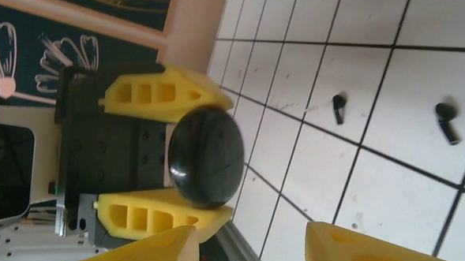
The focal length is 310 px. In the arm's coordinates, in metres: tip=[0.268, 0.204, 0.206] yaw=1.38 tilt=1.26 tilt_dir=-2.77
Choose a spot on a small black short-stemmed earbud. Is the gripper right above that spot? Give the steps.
Small black short-stemmed earbud: pixel (446, 113)
Spot straight below the gripper: right of the image
Offset right in the image ≈ -0.015 m
Offset up in the image ≈ 0.101 m
Image right, in the arm's axes = (cos(yaw), sin(yaw)) = (cos(1.38), sin(1.38)) = (0.190, 0.982)
Image up, in the arm's axes = (-sin(yaw), cos(yaw)) = (-0.982, 0.190)
Move = offset right · image right + offset up · image up = -0.015 · (0.190, 0.982) + 0.101 · (-0.982, 0.190) = (-0.102, 0.004) m
Target = tip + move = (0.268, 0.204) + (-0.102, 0.004) = (0.166, 0.208) m
Length of the move = √((-0.102)² + 0.004²) = 0.102 m
Lined up (within 0.02 m)? 0.102 ≥ 0.02, so no
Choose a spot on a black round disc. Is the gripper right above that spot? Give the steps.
Black round disc: pixel (206, 148)
Spot straight below the gripper: right of the image
Offset right in the image ≈ -0.032 m
Offset up in the image ≈ 0.041 m
Image right, in the arm's axes = (cos(yaw), sin(yaw)) = (cos(1.38), sin(1.38)) = (0.190, 0.982)
Image up, in the arm's axes = (-sin(yaw), cos(yaw)) = (-0.982, 0.190)
Move = offset right · image right + offset up · image up = -0.032 · (0.190, 0.982) + 0.041 · (-0.982, 0.190) = (-0.046, -0.024) m
Target = tip + move = (0.268, 0.204) + (-0.046, -0.024) = (0.222, 0.180) m
Length of the move = √((-0.046)² + (-0.024)²) = 0.052 m
Lined up (within 0.02 m)? 0.052 ≥ 0.02, so no
